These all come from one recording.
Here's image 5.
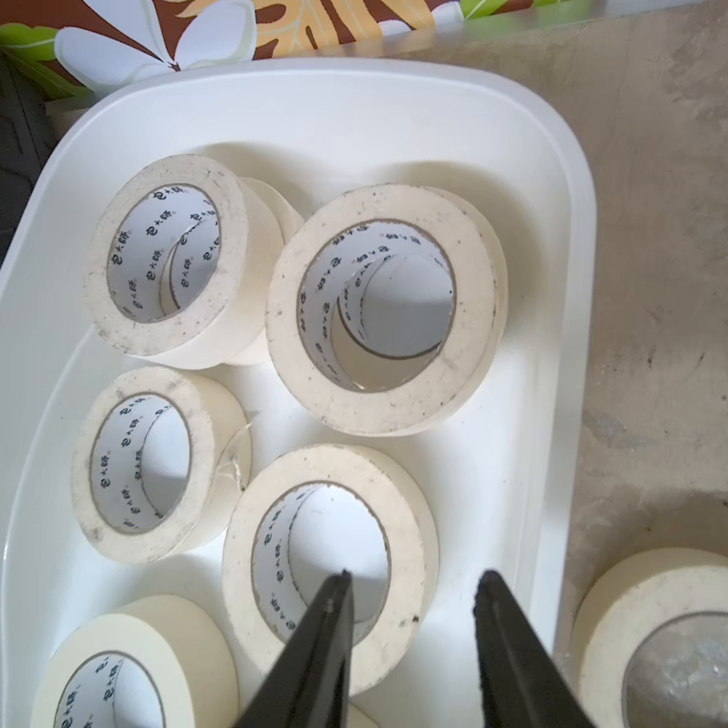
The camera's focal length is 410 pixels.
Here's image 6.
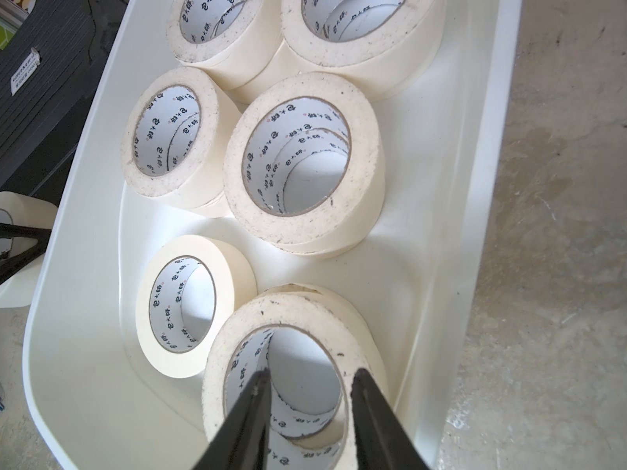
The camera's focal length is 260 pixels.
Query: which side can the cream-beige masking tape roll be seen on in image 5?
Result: Right.
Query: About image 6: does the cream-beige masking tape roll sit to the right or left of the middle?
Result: Left.
